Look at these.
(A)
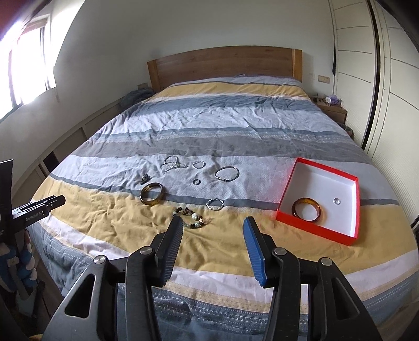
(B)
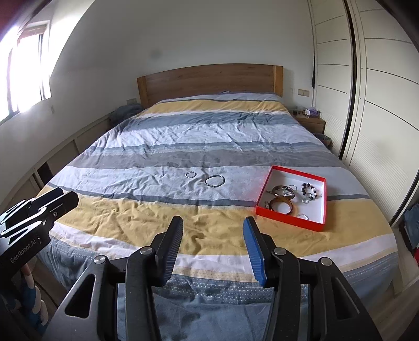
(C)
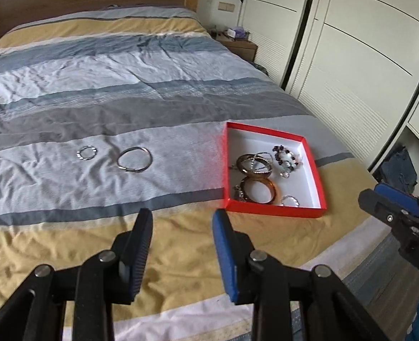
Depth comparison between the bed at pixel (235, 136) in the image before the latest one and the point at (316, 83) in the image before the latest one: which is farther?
The point at (316, 83) in the image before the latest one

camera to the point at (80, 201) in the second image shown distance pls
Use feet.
1.6 feet

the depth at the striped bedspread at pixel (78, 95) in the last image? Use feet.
1.8 feet

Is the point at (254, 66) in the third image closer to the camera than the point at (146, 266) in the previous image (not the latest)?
No

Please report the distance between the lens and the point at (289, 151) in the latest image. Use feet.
1.7 feet

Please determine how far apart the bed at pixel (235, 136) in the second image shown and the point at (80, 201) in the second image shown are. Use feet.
2.8 feet

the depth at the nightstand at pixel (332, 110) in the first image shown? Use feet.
4.2 feet

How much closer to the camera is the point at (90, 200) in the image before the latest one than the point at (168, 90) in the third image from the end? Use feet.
3.1 feet

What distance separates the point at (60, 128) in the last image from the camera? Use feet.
1.4 feet

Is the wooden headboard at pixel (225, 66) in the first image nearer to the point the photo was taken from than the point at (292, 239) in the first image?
No

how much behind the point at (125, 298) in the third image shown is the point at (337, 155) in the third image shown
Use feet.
1.6 feet

